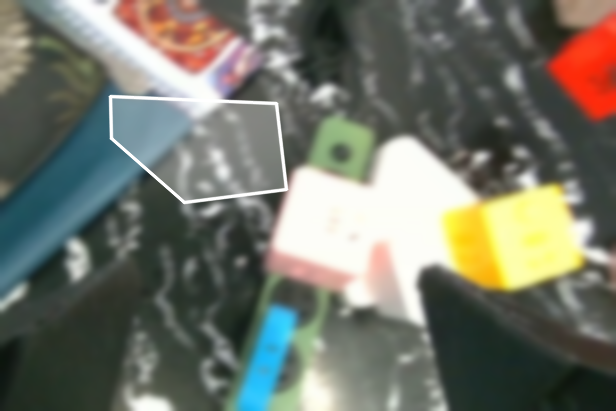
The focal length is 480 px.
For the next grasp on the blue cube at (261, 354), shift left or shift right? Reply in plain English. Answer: Compared with the jaws, the blue cube at (261, 354) is off to the left.
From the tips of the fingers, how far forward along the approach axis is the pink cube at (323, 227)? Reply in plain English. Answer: In the gripper's forward direction, the gap from the tips to the pink cube at (323, 227) measures 0.105m.
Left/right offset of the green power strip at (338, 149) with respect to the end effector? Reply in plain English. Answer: The lateral move that lines the hand up with the green power strip at (338, 149) is 0.041m to the right.
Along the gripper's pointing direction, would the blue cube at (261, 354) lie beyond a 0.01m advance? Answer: yes
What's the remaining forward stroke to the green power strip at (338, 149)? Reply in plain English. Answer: In the gripper's forward direction, the gap from the tips to the green power strip at (338, 149) measures 0.208m.
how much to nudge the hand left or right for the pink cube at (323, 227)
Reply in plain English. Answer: The left/right gap between the gripper fingers and the pink cube at (323, 227) measures 0.023m to the right.
